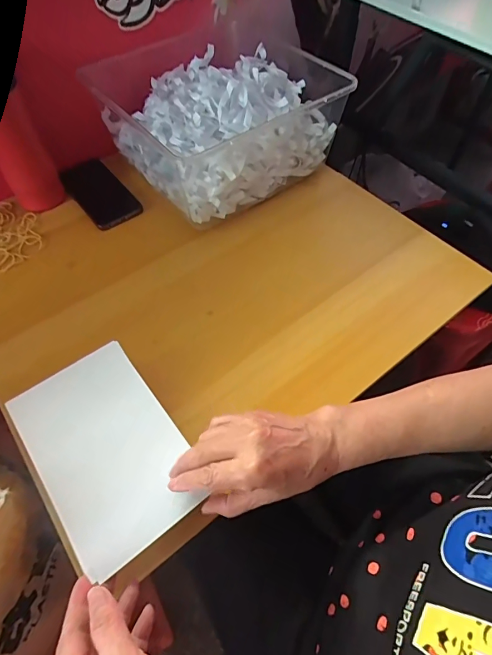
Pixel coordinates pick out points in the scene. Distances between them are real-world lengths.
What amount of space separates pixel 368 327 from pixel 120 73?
523 mm

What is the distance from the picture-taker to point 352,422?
1.145ft

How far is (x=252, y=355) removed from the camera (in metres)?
0.482

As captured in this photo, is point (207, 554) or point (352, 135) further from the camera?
point (352, 135)

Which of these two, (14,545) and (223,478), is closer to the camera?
(223,478)

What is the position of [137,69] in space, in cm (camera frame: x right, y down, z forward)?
(-16.8, -40.0, 60.9)

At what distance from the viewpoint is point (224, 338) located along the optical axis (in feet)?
1.618

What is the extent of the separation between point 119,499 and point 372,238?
18.47 inches

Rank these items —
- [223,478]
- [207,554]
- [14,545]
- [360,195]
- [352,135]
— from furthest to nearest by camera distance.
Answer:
[352,135]
[360,195]
[207,554]
[14,545]
[223,478]

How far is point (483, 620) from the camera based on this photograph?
0.664 feet

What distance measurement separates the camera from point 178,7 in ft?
1.957

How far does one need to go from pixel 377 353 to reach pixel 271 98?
15.63 inches

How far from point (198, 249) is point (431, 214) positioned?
17.84 inches

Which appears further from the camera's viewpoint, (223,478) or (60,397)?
(60,397)

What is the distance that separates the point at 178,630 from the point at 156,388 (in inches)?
26.53

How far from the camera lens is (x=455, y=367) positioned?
755 millimetres

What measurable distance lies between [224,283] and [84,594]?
36.4cm

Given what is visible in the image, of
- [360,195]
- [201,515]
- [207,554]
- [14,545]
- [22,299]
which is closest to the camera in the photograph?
[201,515]

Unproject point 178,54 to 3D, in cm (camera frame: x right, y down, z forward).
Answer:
(-10.9, -44.2, 63.6)

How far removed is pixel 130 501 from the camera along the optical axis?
1.165 feet

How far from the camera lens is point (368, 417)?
0.355 metres

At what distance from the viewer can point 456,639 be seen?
207 mm

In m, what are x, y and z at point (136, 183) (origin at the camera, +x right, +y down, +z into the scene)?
(-0.177, -0.233, 0.634)
